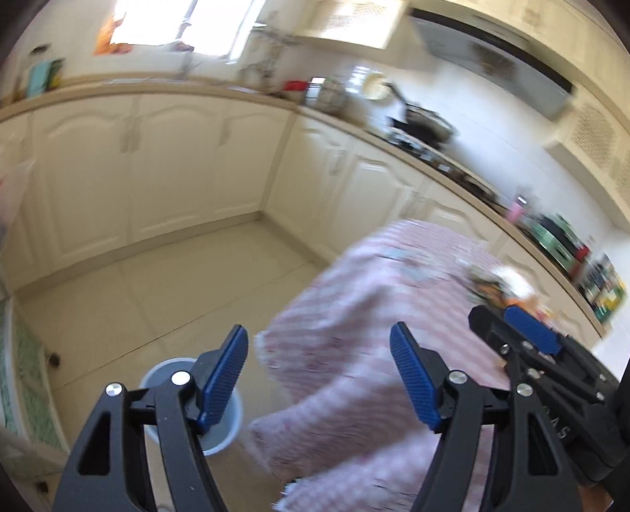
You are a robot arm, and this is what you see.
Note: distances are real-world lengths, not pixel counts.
[INFO] line length the point at (493, 363) to the point at (326, 162): 3.9 feet
[INFO] farther item, the point at (302, 410) vs the point at (246, 198): The point at (246, 198)
[INFO] proximity winner the point at (493, 363) vs the point at (290, 285): The point at (493, 363)
[INFO] the point at (160, 347) z-depth: 2.4 feet
[INFO] est. distance the point at (246, 198) to the point at (290, 285): 1.9 feet
[INFO] depth to the point at (290, 165): 4.4 feet
